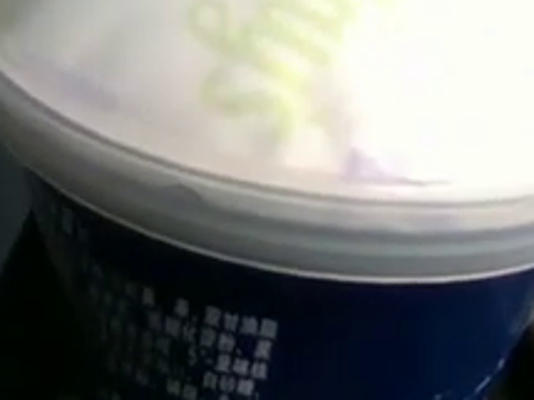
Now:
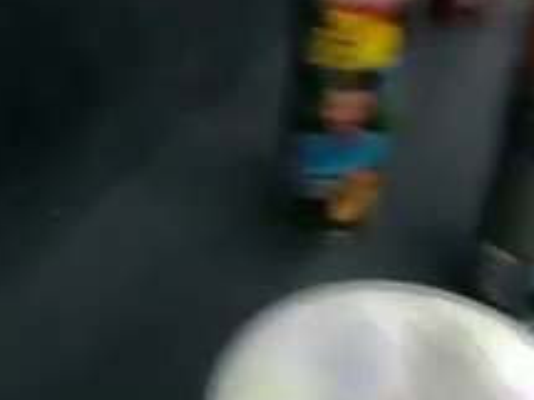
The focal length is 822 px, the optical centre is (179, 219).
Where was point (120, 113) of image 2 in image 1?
out of view
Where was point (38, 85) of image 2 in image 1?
out of view
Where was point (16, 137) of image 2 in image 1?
out of view
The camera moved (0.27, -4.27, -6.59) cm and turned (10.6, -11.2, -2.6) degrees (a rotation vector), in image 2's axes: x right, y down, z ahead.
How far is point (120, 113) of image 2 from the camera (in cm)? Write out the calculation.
Same point in image 1: out of view, so can't triangulate
Depth ≈ 55.5 cm
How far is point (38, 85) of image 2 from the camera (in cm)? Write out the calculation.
Same point in image 1: out of view, so can't triangulate
Depth ≈ 47.0 cm
